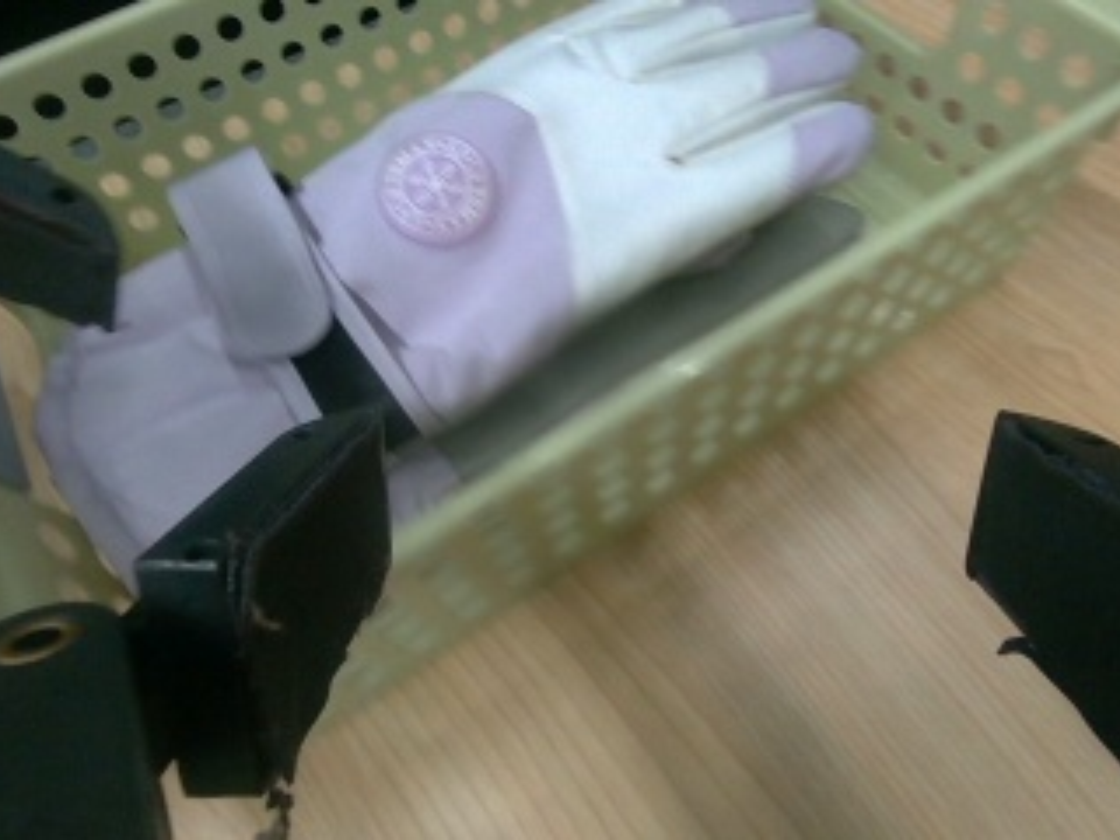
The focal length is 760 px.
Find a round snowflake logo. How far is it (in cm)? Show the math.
Position in the image: (439, 190)
Opposite edges: (383, 189), (495, 189)
Size in the image = 495 − 383 = 112 px
Actual size ≈ 2.8 cm
Distance = focal length × actual size / size in the image = 760 × 2.8 / 112 = 19.0 cm
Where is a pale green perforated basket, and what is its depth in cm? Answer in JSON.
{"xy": [187, 78], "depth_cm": 24.2}
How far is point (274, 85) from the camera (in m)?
0.26
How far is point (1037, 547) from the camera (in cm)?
8.3
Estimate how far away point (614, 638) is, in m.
0.21
